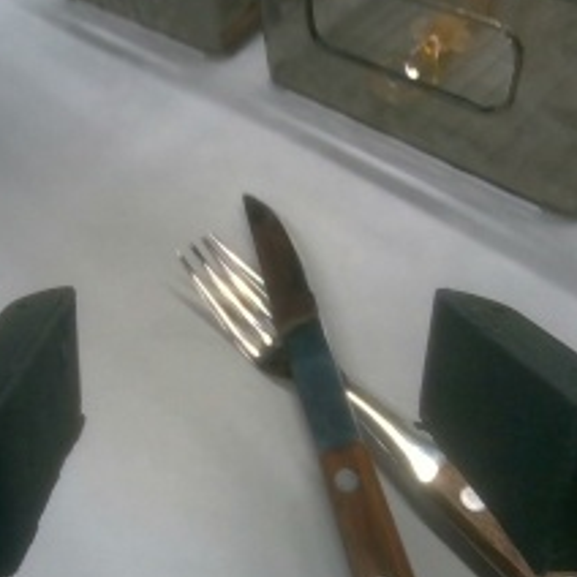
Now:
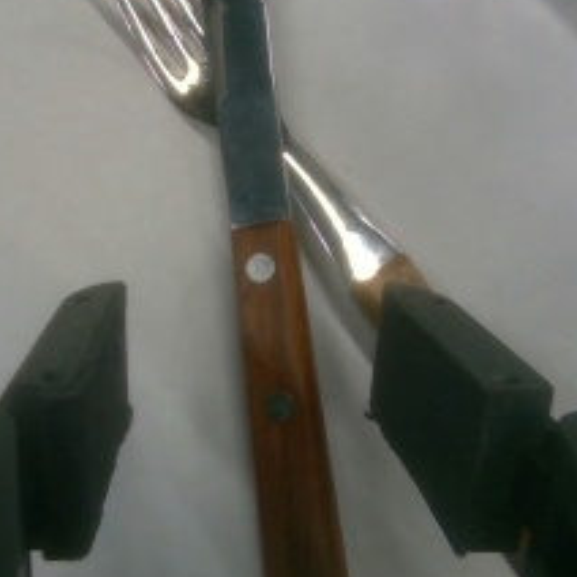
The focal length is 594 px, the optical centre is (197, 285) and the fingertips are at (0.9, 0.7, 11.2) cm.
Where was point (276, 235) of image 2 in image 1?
[354, 454]
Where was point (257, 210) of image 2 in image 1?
[335, 438]
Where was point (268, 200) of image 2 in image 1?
[342, 428]
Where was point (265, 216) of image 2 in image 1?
[342, 441]
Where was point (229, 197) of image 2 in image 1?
[312, 429]
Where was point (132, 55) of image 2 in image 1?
[222, 338]
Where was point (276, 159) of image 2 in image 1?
[342, 397]
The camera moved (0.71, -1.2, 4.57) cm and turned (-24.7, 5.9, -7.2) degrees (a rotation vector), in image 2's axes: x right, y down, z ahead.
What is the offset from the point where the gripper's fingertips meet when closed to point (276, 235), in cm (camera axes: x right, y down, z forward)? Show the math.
Same point in image 1: (354, 454)
Lens distortion: small
Without the rotation = (354, 454) rotated by (24.7, -5.9, 7.2) degrees = (280, 206)
Disparity in y = 206 − 235 = -29 px
Pixels from centre = 206 − 285 = -79 px
Depth = (focal length × move down − pixels from centre × move ahead) / disparity = (594 × (-1.2) − (-79) × 4.57) / (-29) = (-712.8 − (-361.03)) / (-29) = -351.77 / (-29) = 12.1 cm
Right of the camera = (x − centre x) × depth / focal length = (276 − 197) × 12.1 / 594 = 1.6 cm
Down from the camera = (y − centre y) × depth / focal length = (235 − 285) × 12.1 / 594 = -1.0 cm
From the fingertips = (right, down, depth) − fingertips = (1.6, -1.0, 12.1) − (0.9, 0.7, 11.2) = (0.7, -1.7, 0.9) cm
Between the fingers? maybe
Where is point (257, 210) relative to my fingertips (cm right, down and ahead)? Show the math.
Same point in image 1: (335, 438)
Lens distortion: small
Without the rotation = (335, 438) rotated by (24.7, -5.9, 7.2) degrees = (265, 189)
Disparity in y = 189 − 210 = -21 px
Pixels from centre = 189 − 285 = -96 px
Depth = (focal length × move down − pixels from centre × move ahead) / disparity = (594 × (-1.2) − (-96) × 4.57) / (-21) = (-712.8 − (-438.72)) / (-21) = -274.08 / (-21) = 13.1 cm
Right of the camera = (x − centre x) × depth / focal length = (257 − 197) × 13.1 / 594 = 1.3 cm
Down from the camera = (y − centre y) × depth / focal length = (210 − 285) × 13.1 / 594 = -1.7 cm
From the fingertips = (right, down, depth) − fingertips = (1.3, -1.7, 13.1) − (0.9, 0.7, 11.2) = (0.4, -2.4, 1.9) cm
Between the fingers? no
